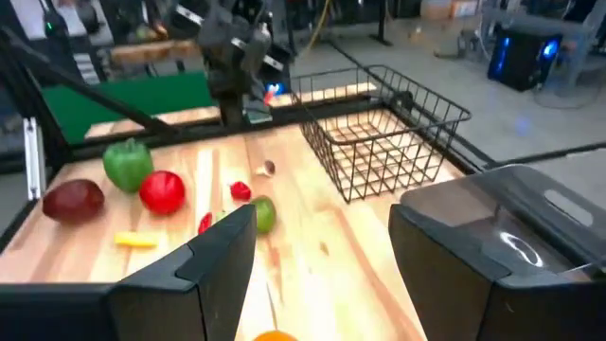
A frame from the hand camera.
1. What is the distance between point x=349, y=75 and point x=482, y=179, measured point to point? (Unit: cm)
317 cm
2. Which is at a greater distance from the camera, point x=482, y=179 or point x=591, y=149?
Point x=591, y=149
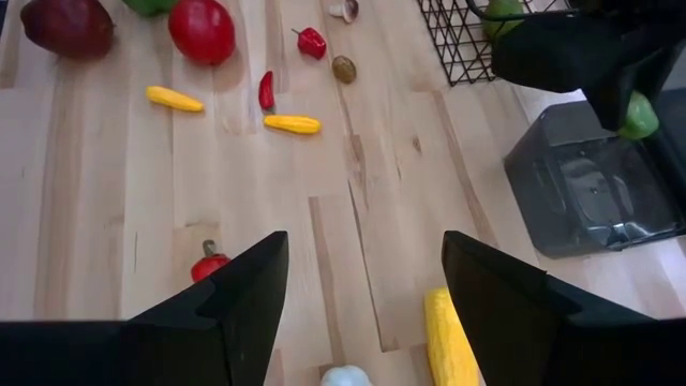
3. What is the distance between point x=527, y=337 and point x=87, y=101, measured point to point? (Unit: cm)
45 cm
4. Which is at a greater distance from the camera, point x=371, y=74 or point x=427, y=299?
Point x=371, y=74
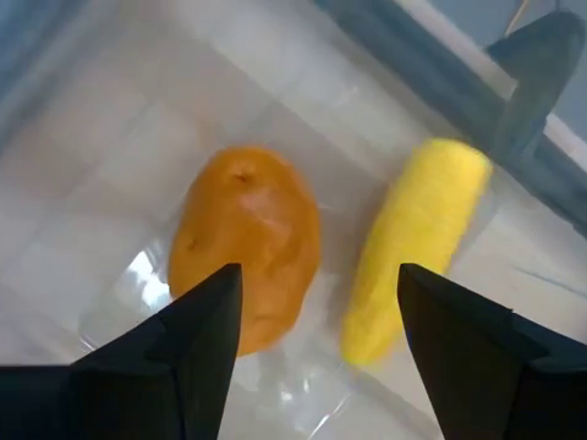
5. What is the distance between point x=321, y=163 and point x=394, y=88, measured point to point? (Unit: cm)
6 cm
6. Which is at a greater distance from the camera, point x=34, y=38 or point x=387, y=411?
Point x=387, y=411
